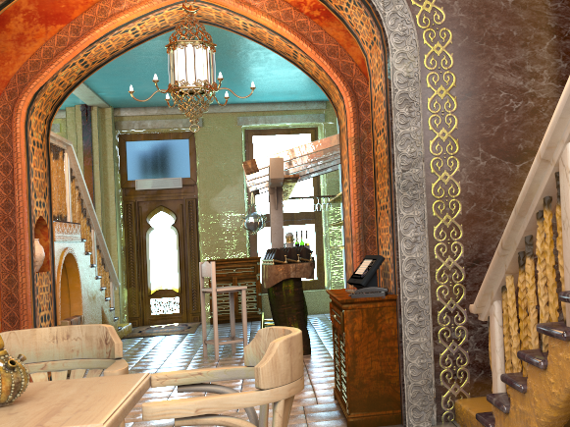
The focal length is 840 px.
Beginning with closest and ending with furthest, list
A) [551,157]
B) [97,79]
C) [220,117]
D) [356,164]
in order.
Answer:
[551,157] < [356,164] < [97,79] < [220,117]

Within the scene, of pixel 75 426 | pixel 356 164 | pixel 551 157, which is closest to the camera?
pixel 75 426

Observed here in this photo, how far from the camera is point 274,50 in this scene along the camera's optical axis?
10880 mm

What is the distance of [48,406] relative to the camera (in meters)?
2.97

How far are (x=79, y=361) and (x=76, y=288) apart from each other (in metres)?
8.09

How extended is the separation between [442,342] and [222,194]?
11.4 m

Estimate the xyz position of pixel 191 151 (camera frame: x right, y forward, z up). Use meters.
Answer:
(-1.87, 17.67, 1.26)

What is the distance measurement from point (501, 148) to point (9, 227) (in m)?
5.66

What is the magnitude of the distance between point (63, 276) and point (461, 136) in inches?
283

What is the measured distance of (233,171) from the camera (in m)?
17.6

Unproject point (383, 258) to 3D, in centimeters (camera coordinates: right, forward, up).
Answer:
(85, 702, -38)

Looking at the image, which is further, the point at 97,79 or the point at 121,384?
the point at 97,79

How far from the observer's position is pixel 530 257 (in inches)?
186

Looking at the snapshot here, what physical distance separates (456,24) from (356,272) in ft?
7.46

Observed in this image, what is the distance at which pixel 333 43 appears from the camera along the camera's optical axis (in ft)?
32.3

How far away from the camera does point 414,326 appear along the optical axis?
646cm

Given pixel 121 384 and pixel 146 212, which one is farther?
pixel 146 212

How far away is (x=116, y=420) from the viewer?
108 inches

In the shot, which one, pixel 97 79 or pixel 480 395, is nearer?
pixel 480 395

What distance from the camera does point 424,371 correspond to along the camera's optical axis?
6.44 m

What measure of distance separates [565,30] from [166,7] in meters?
4.99

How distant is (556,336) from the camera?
3982 millimetres

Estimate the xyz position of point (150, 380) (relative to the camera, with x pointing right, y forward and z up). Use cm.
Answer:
(-53, 354, -69)
